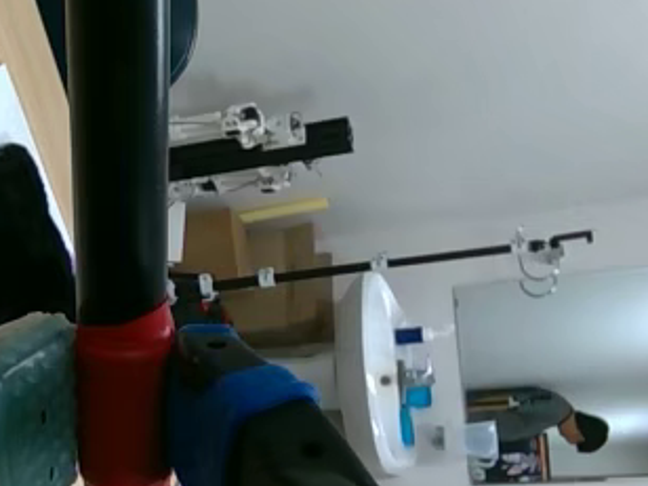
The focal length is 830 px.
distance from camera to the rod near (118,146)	0.3 feet
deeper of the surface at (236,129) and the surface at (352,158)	The surface at (352,158)
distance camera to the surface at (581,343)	8.8 feet
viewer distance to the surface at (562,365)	8.8 feet
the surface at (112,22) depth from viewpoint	0.3 feet
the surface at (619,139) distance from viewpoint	7.8 feet
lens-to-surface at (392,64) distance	6.6 feet
